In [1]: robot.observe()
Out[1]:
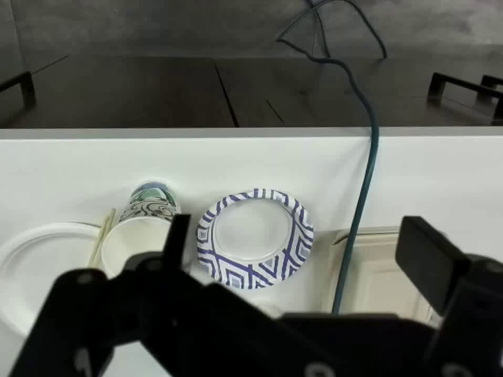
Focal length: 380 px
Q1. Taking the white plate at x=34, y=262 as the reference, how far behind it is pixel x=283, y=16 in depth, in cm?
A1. ~73.8 cm.

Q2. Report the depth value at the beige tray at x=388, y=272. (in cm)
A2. ~48.5 cm.

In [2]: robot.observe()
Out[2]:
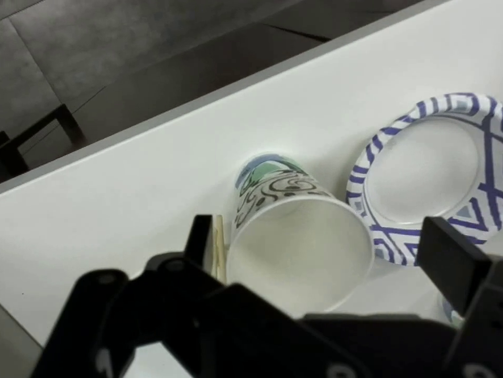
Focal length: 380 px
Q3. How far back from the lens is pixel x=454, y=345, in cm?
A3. ~7.7 cm.

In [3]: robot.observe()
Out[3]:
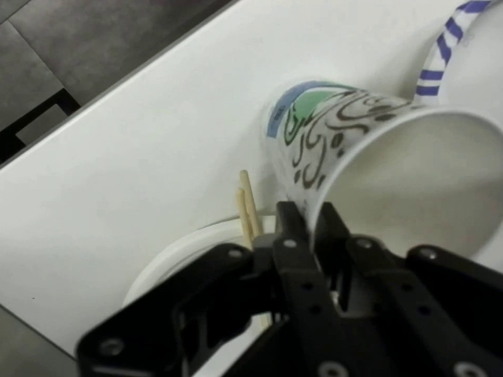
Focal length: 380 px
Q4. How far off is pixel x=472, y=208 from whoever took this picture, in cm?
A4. ~17.5 cm.

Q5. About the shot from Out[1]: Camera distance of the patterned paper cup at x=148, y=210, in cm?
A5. ~38.3 cm.

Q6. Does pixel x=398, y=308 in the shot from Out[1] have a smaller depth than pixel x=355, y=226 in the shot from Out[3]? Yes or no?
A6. No.

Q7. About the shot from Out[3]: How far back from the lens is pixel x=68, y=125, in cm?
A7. ~23.4 cm.

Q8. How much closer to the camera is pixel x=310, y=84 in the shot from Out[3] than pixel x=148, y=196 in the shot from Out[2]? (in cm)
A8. 9.1 cm.

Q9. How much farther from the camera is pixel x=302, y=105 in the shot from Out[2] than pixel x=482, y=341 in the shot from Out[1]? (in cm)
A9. 21.9 cm.

